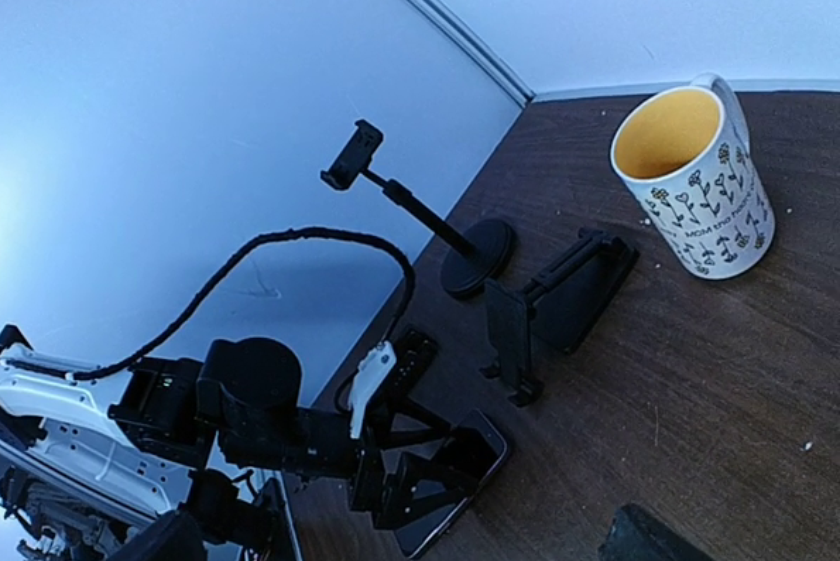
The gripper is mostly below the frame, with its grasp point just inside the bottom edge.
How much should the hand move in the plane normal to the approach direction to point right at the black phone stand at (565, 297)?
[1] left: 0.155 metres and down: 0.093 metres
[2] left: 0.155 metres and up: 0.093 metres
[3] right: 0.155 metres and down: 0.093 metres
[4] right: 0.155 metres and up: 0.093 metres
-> [3] right: 0.155 metres and down: 0.093 metres
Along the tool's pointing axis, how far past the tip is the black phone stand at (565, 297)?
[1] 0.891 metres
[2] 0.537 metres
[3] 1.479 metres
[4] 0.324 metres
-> [4] 0.324 metres
